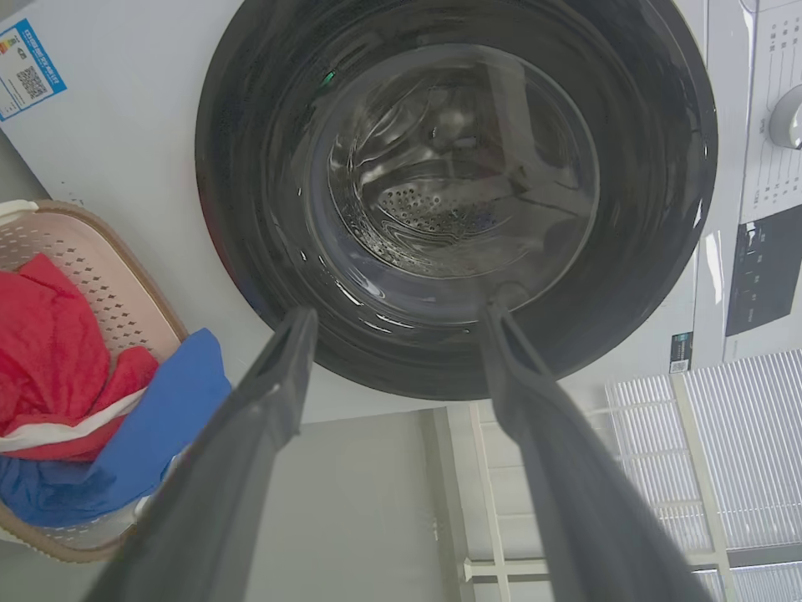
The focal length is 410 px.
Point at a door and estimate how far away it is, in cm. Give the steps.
Location: (635, 168)
Edge pixels: (201, 200), (710, 200)
Span in pixels = 710 - 201 = 509 px
True span ≈ 49.1 cm
Depth = focal length · true span / span in pixels = 410 · 49.1 / 509 = 39.6 cm
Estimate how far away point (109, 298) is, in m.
0.460
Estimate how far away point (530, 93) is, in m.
0.376
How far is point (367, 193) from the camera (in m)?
0.477
